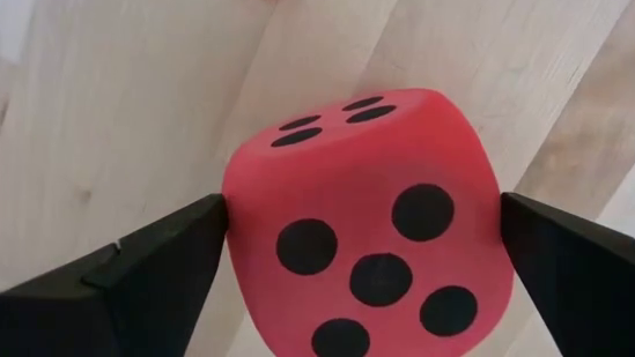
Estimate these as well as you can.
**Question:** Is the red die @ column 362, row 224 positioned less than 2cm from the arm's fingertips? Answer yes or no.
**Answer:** Yes

